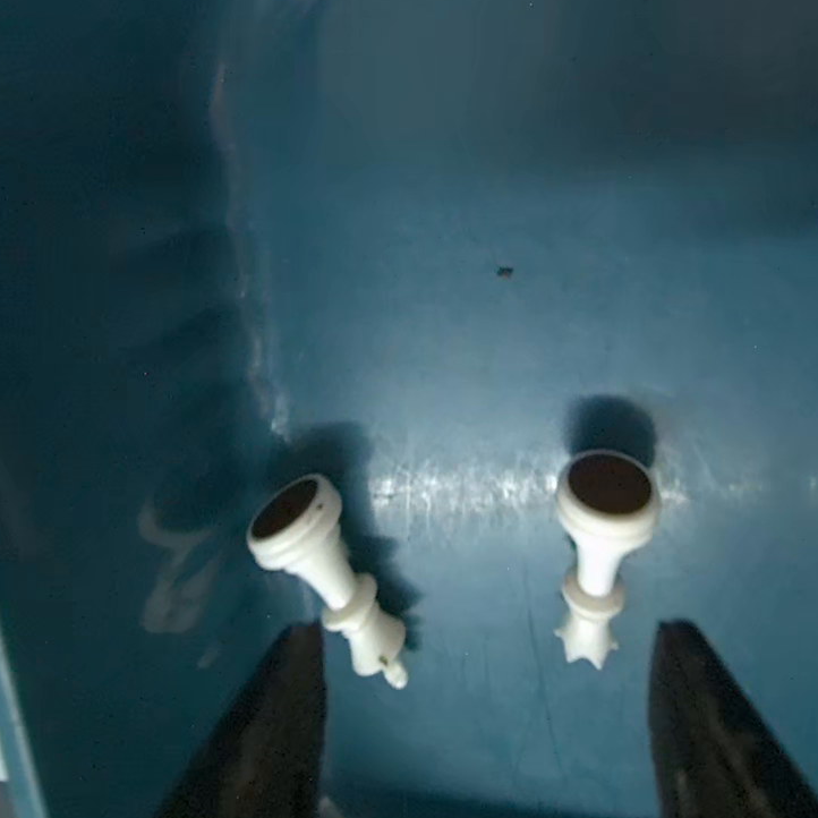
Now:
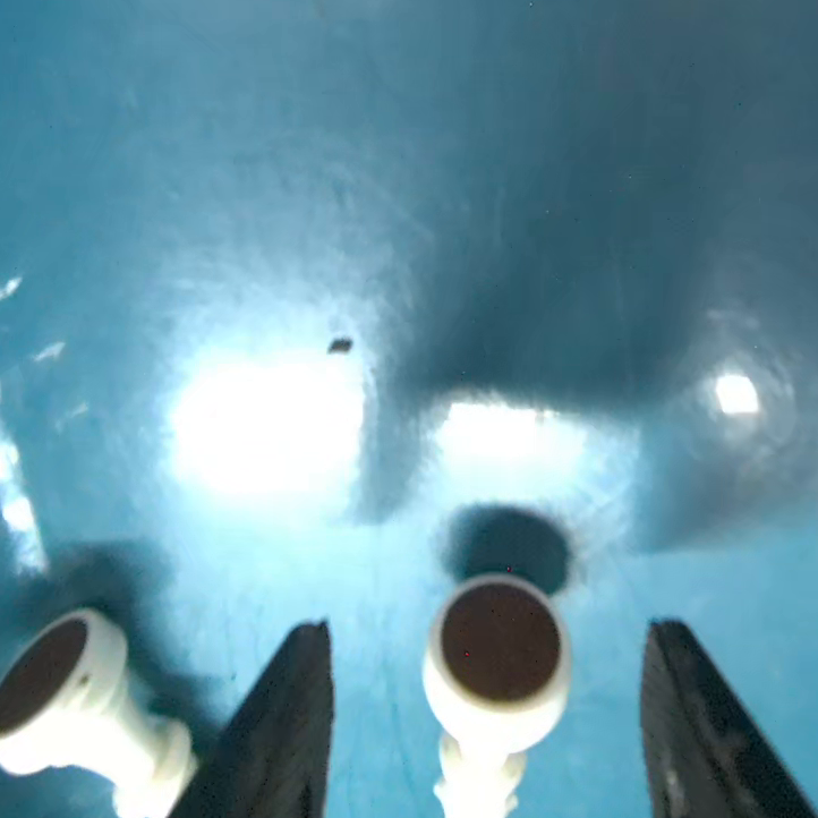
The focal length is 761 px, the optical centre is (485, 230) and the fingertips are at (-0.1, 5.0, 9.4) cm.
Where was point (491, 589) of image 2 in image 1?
[599, 456]
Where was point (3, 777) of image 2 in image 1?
[258, 570]
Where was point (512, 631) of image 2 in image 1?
[618, 475]
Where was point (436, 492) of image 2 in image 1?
[564, 386]
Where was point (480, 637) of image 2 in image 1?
[596, 478]
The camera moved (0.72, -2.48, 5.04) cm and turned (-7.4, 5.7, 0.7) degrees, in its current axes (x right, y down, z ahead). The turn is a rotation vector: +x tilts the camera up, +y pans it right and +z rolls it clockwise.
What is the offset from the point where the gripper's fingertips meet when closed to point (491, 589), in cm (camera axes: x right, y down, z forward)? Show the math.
In image 1: (599, 456)
Lens distortion: small
With the camera's turn undone = (599, 456) rotated by (7.4, -5.7, -0.7) degrees = (522, 350)
Shift in y = 350 - 589 = -239 px
Pixels from centre = 350 - 230 = 120 px
Depth = (focal length * move down - pixels from centre * move ahead) / shift = (761 * (-2.48) - 120 * 5.04) / (-239) = (-1887.28 - 604.8) / (-239) = -2492.08 / (-239) = 10.4 cm
Right of the camera: about 0.1 cm
Down from the camera: about 4.6 cm
From the fingertips = (right, down, depth) - fingertips = (0.1, 4.6, 10.4) - (-0.1, 5.0, 9.4) = (0.2, -0.4, 1.0) cm
If I closed now, would that point be between the fingertips? maybe
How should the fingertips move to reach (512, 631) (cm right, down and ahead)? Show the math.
In image 1: (618, 475)
Lens distortion: small
With the camera's turn undone = (618, 475) rotated by (7.4, -5.7, -0.7) degrees = (540, 367)
Shift in y = 367 - 631 = -264 px
Pixels from centre = 367 - 230 = 137 px
Depth = (focal length * move down - pixels from centre * move ahead) / shift = (761 * (-2.48) - 137 * 5.04) / (-264) = (-1887.28 - 690.48) / (-264) = -2577.76 / (-264) = 9.8 cm
Right of the camera: about 0.4 cm
Down from the camera: about 4.8 cm
From the fingertips = (right, down, depth) - fingertips = (0.4, 4.8, 9.8) - (-0.1, 5.0, 9.4) = (0.5, -0.2, 0.4) cm
If I closed now, would that point be between the fingertips? yes
